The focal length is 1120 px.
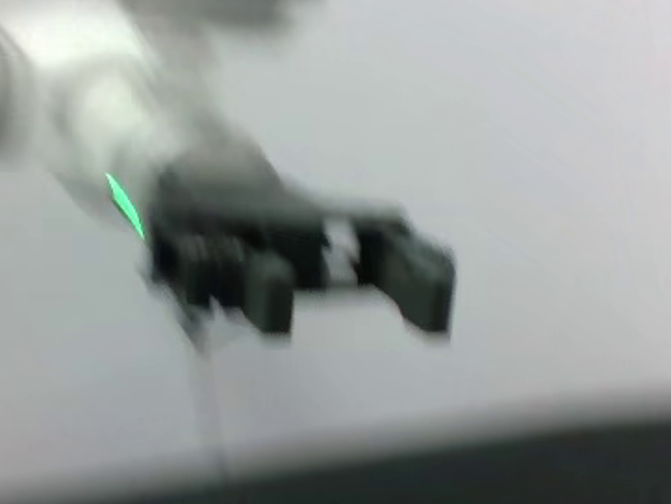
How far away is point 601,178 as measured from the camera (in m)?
0.862

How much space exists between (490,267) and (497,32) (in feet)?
0.564

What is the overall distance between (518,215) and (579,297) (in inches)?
3.26

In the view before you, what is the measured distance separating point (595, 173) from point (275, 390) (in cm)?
29.1

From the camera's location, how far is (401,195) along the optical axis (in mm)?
819

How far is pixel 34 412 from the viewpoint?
2.512 ft

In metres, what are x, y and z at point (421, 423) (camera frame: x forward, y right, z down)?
(0.851, 0.065, 0.129)

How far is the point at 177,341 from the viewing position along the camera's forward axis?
0.787 meters

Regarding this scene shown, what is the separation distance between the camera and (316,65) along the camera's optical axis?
30.94 inches

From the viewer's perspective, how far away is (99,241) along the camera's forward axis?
760 millimetres

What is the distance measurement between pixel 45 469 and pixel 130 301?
13.3 cm

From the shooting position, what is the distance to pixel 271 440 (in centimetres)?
81.9

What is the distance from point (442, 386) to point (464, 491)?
0.325ft

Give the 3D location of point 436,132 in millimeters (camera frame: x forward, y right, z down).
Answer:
(820, 73, -87)

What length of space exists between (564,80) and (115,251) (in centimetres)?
35.0

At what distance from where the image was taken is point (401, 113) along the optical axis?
809mm

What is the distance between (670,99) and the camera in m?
0.867

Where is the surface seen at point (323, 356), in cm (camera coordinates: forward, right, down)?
(82.1, -0.9, 7.7)
